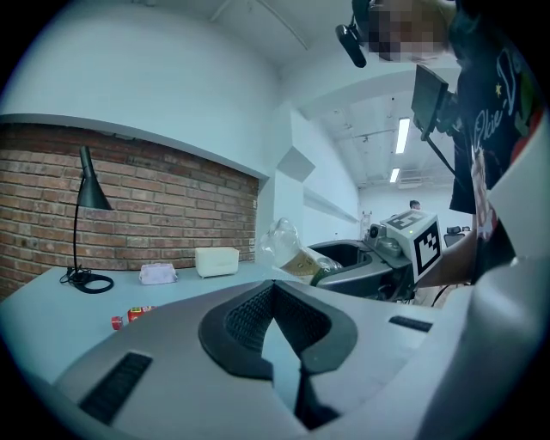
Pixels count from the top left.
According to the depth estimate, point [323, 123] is 213.1 centimetres from the camera.
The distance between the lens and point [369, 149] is 266.6 centimetres.
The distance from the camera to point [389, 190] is 402.0 centimetres.
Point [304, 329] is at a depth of 6.6 centimetres.
